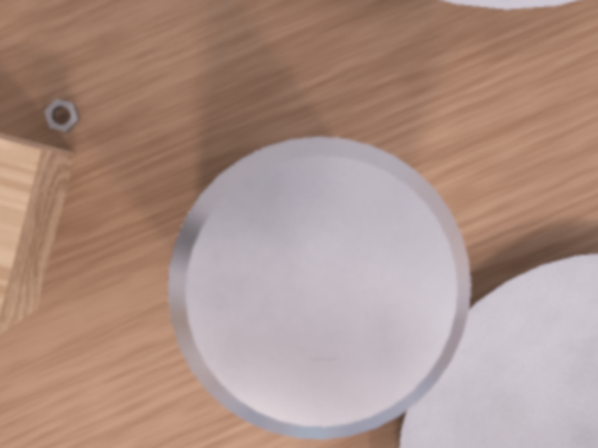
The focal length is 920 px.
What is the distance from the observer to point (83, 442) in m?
0.316

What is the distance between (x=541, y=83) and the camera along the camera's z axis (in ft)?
1.048

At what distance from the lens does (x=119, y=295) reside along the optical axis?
314 mm

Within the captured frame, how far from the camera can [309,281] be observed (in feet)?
0.640

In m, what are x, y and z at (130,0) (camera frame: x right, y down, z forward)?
(-0.056, -0.074, 0.309)

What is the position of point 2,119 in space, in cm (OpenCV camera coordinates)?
(-9.8, -3.5, 30.8)

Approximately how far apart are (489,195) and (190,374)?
12.1cm

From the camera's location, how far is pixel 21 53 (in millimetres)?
307

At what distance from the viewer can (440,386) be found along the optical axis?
306mm

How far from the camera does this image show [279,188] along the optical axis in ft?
0.635

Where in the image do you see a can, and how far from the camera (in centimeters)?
[318, 288], 19.5 centimeters

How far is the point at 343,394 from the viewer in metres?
0.197

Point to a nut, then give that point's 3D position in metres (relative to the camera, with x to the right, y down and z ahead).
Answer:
(54, 107), at (-0.080, -0.038, 0.304)
